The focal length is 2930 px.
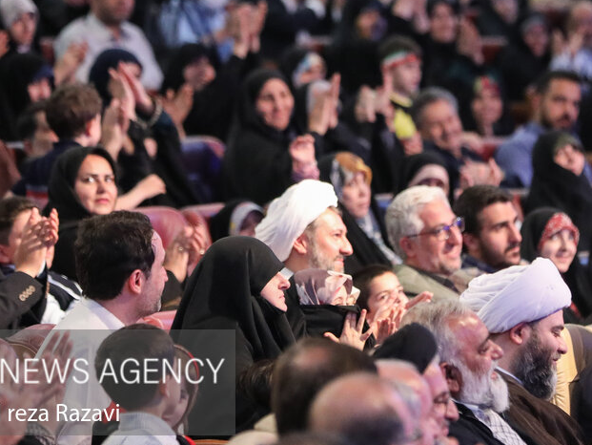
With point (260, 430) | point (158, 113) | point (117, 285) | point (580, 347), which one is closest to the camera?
point (260, 430)

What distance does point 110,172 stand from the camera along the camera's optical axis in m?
9.63

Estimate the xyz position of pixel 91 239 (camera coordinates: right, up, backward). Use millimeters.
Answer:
(-500, -41, -7222)

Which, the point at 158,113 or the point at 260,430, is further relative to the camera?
the point at 158,113

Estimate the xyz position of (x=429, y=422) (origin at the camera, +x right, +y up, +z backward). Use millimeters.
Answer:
(250, -374, -5490)

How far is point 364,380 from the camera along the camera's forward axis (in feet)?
15.1

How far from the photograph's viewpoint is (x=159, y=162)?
1219cm

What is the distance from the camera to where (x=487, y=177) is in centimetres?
1259

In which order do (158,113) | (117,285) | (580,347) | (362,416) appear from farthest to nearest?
(158,113), (580,347), (117,285), (362,416)

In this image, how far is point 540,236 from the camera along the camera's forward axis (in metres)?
10.4

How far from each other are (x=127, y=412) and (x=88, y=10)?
27.9ft

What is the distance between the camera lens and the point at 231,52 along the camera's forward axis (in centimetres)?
1456

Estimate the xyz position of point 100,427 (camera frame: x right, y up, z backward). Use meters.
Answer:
(-0.45, -0.47, -6.75)

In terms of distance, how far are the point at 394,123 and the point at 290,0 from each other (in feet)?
7.46

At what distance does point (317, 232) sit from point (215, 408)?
180 centimetres

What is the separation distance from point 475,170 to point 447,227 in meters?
2.90

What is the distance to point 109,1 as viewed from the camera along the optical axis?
44.6ft

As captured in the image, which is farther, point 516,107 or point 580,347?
point 516,107

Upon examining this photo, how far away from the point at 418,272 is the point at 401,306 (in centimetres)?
138

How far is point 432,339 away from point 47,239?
2.58 m

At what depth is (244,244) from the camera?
7532 mm

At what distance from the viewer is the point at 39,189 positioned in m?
10.4

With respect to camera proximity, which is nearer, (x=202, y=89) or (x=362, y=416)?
(x=362, y=416)
